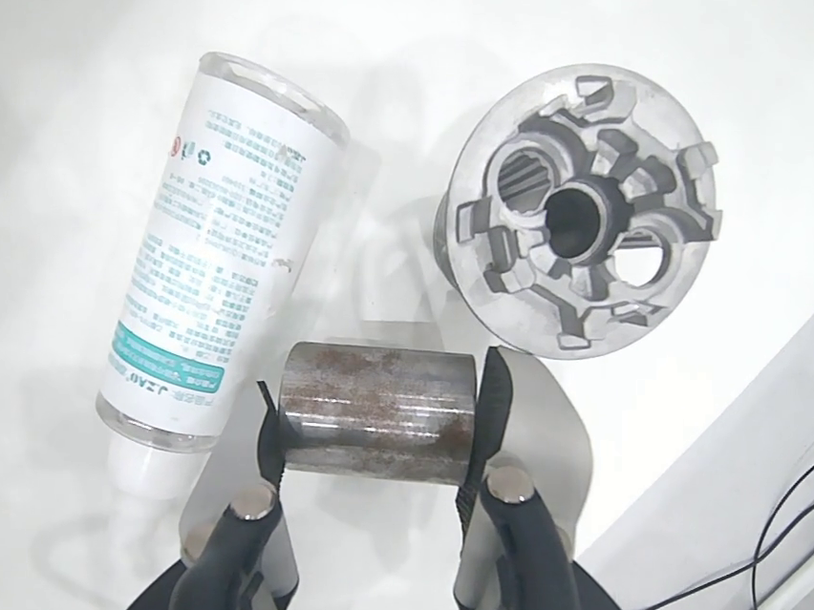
Shifting the small white bottle @ (252,163) onto where the short rusty metal cylinder @ (358,411) is means going, along the camera's axes, 23 mm to the right, 56 mm down and 10 mm forward.
In image terms, the vertical direction the grey cast metal hub @ (588,166) must move to reach the short rusty metal cylinder @ (358,411) is down.
Moving the grey cast metal hub @ (588,166) over to the small white bottle @ (252,163) requires a horizontal shift in the frame to the left.
